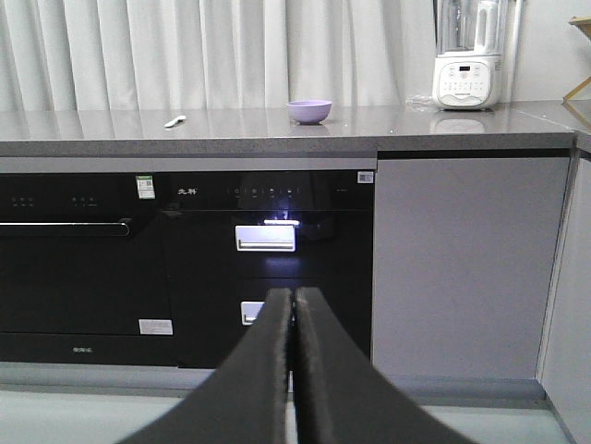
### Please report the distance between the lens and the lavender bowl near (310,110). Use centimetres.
127

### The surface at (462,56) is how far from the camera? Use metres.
1.38

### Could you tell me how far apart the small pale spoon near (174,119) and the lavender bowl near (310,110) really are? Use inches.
17

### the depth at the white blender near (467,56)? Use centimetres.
137

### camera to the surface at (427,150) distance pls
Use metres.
1.07

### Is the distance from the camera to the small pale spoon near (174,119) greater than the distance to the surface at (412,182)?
Yes.

